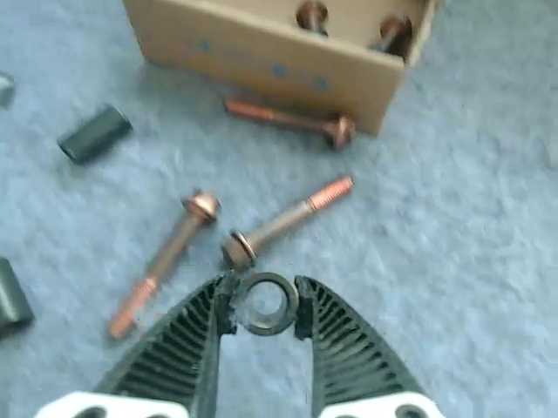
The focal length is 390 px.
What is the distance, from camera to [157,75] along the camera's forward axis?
243mm

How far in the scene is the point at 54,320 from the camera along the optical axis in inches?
6.81

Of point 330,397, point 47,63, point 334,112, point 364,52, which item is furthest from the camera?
point 47,63

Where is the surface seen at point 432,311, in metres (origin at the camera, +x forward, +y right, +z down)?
(0.180, 0.065, 0.047)

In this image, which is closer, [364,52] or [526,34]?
[364,52]

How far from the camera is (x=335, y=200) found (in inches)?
7.97

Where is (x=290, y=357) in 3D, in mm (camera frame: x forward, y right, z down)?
(169, 1, 64)

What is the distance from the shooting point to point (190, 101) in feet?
0.768

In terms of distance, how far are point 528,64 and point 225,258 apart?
0.227 m

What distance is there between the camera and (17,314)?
16.2cm

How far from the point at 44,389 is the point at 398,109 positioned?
8.83 inches

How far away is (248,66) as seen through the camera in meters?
0.216

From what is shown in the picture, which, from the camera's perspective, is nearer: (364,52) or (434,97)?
(364,52)

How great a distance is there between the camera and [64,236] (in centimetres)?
19.1

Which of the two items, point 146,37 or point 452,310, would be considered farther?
point 146,37

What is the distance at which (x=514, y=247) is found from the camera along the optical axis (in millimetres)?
195

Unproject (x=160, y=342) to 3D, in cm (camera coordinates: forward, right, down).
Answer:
(8.8, -2.9, 3.0)

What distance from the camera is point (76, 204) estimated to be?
0.654 feet

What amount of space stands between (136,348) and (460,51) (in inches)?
10.23

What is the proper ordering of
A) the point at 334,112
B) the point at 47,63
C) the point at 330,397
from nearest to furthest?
the point at 330,397
the point at 334,112
the point at 47,63

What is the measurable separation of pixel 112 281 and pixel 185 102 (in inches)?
4.40

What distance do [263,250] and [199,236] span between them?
3.3 centimetres

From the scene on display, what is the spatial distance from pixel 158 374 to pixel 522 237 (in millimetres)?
186
